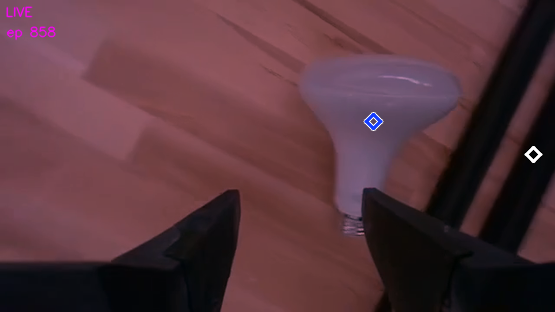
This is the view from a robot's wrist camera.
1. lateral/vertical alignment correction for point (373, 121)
Right 0.048 m, up 0.014 m
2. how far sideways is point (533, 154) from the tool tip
Right 0.184 m
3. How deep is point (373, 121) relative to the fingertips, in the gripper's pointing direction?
0.073 m
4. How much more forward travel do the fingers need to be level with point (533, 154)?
0.105 m
